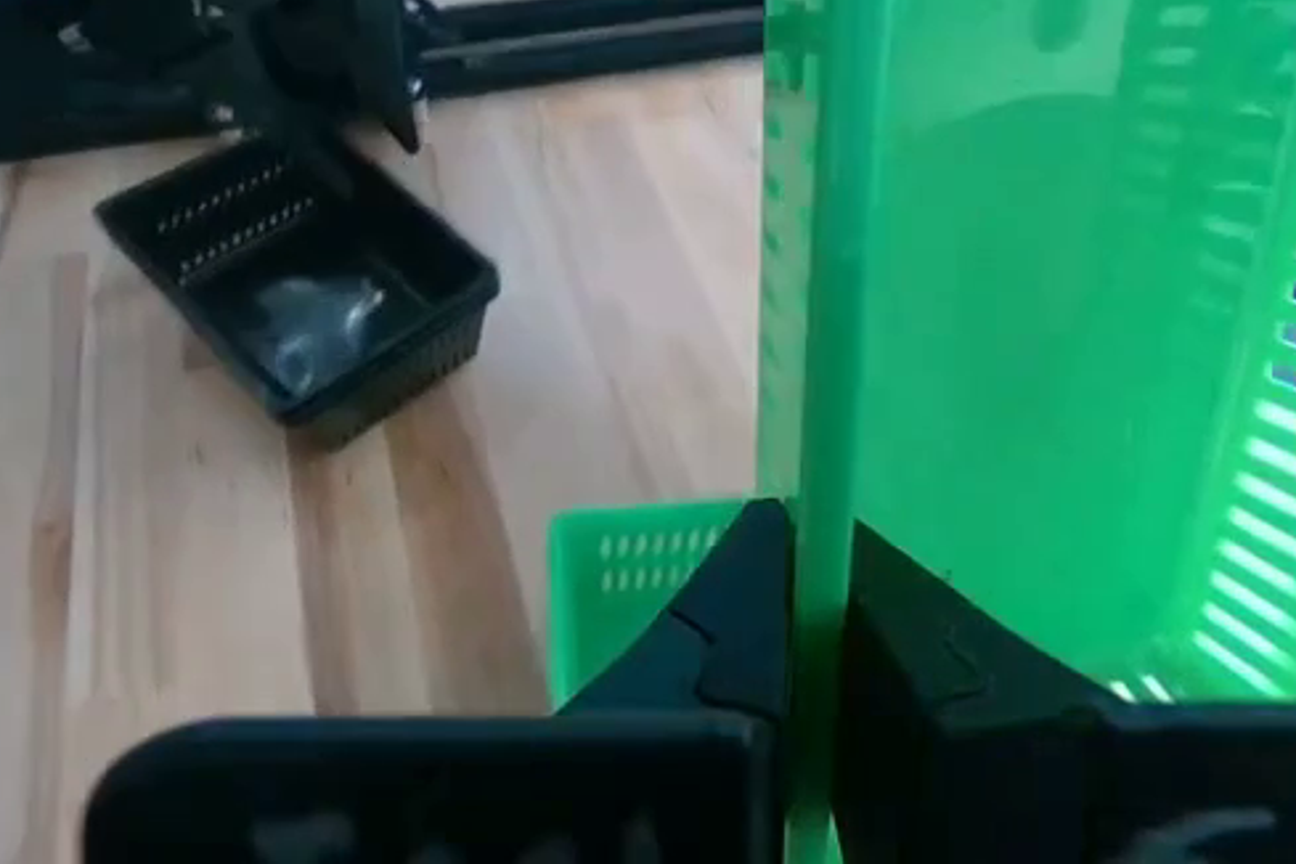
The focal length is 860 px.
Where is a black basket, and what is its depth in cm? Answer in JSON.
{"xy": [332, 290], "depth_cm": 45.6}
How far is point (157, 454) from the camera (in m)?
0.393
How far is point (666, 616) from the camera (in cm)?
7.4
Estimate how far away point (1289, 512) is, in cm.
21.6
